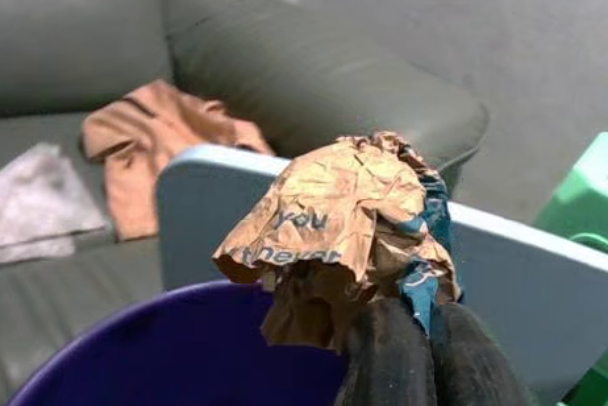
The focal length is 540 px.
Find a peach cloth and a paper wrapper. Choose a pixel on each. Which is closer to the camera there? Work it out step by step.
Peach cloth: pixel (157, 121), depth ≈ 73.8 cm
Paper wrapper: pixel (334, 231), depth ≈ 10.9 cm
Comparison: 10.9 < 73.8
Closer: paper wrapper
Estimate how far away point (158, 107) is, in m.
0.777
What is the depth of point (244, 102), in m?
0.814
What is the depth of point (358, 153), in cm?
14.9
